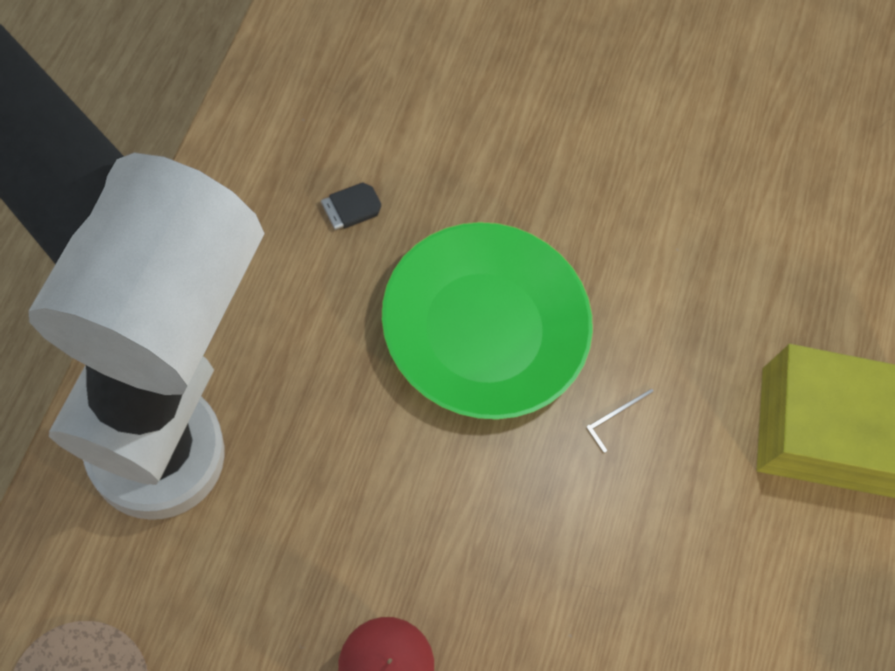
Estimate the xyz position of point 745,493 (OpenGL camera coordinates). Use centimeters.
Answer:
(23.2, -12.3, -87.6)

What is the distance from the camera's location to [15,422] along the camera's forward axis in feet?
5.70

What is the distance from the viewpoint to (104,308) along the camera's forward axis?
456 millimetres

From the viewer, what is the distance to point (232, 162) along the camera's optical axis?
36.73 inches

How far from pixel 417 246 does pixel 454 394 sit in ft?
0.41

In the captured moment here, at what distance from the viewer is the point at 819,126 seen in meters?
1.01

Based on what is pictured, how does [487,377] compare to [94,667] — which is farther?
[487,377]

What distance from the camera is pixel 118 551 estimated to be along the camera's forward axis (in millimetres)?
807

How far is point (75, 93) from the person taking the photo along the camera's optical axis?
6.436ft

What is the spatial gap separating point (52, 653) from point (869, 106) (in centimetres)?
82.4

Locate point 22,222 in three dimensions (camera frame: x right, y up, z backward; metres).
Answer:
(-0.196, 0.052, -0.519)

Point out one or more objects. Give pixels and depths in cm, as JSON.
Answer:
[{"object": "plate", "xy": [487, 321], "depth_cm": 90.1}, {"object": "plug", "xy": [351, 205], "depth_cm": 91.9}]

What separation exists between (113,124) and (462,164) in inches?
46.23

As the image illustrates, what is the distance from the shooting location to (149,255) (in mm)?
467

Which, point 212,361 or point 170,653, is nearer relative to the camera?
point 170,653

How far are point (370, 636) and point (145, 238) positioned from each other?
0.38 meters

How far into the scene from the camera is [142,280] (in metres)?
0.46

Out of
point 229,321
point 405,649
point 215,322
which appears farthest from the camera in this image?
point 229,321
